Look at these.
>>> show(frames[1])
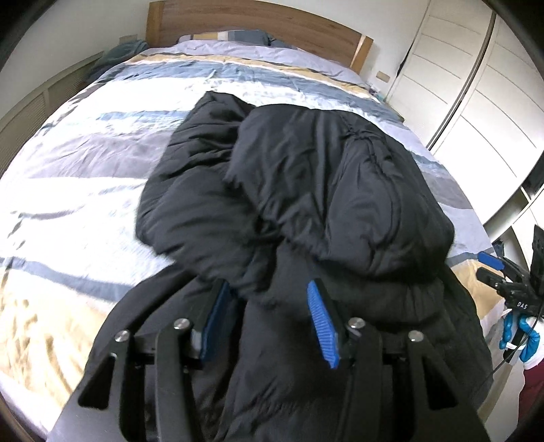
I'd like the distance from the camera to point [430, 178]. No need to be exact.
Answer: about 55cm
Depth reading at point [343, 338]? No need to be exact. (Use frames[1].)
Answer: about 7cm
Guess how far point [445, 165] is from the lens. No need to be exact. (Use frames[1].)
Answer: about 120cm
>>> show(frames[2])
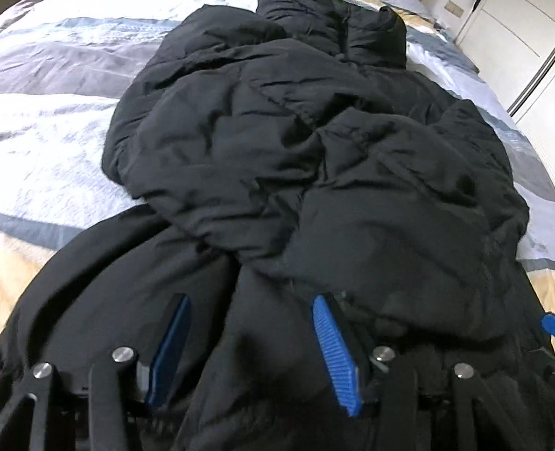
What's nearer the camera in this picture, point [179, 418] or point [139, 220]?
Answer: point [179, 418]
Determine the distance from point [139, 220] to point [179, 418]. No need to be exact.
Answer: about 11cm
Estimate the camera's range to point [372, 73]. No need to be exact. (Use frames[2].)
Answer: about 37cm
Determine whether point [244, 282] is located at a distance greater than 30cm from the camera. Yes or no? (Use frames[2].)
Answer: no
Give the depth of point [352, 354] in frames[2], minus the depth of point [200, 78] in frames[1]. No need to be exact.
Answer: -51cm
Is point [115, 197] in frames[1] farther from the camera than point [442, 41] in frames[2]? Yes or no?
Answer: no
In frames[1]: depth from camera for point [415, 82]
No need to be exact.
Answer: about 126cm
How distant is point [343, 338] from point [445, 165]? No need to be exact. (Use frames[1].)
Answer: about 189cm
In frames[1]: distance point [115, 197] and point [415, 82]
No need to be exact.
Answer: about 236cm
